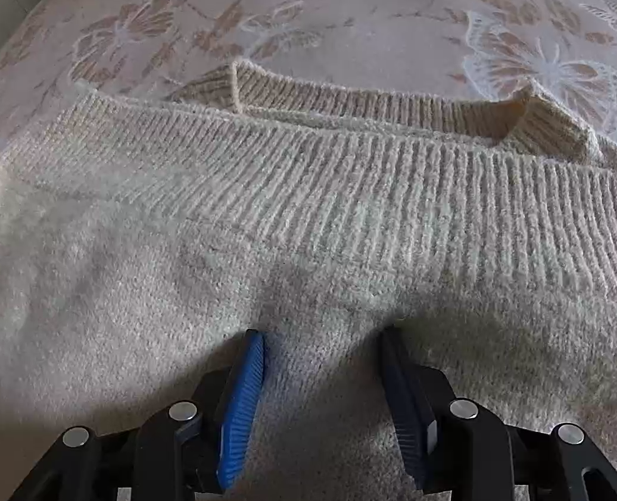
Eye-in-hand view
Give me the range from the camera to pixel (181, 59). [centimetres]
24 cm
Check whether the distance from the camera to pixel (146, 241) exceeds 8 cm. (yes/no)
yes
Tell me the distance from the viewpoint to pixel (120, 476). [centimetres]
6 cm
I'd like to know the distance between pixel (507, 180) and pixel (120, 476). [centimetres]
16 cm
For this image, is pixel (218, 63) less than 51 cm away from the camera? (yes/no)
yes
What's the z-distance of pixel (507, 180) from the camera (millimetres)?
129 mm
